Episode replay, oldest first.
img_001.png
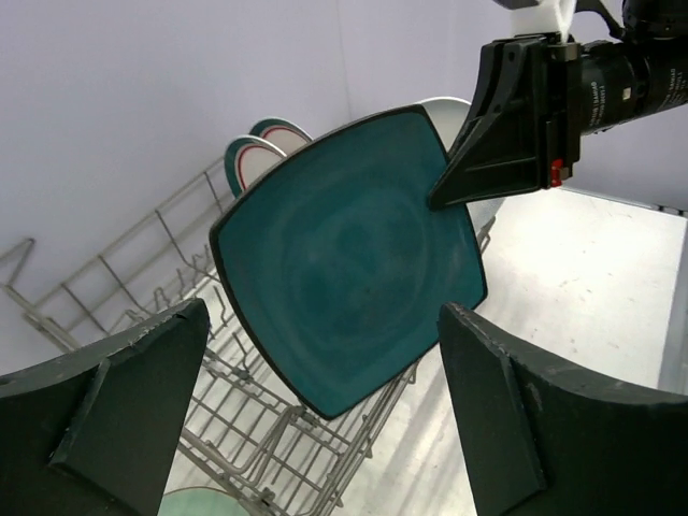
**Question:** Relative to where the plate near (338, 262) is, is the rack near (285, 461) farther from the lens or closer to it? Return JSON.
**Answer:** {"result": "farther"}

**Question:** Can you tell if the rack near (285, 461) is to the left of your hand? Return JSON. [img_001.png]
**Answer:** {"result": true}

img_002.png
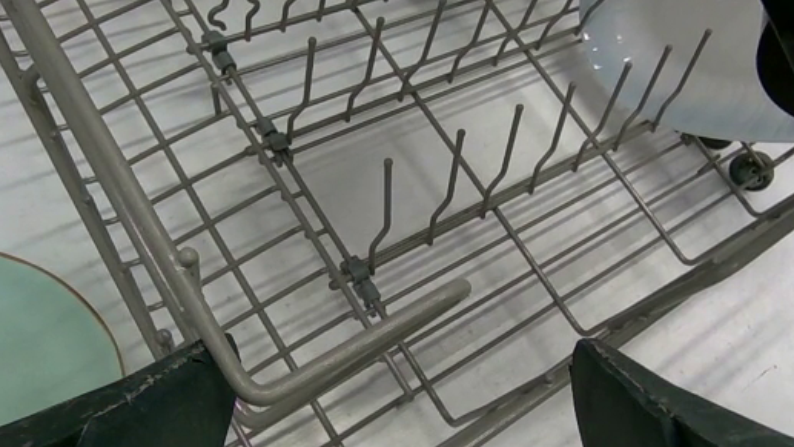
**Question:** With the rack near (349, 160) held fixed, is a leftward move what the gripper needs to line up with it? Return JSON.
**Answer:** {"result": true}

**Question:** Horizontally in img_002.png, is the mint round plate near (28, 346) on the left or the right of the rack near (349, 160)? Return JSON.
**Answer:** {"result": "left"}

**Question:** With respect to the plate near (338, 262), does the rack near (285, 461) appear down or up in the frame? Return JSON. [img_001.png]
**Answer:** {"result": "down"}

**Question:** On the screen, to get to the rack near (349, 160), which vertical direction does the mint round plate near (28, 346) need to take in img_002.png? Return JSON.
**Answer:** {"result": "up"}

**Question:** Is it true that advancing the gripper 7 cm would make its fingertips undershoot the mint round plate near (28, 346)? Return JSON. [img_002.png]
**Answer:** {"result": true}

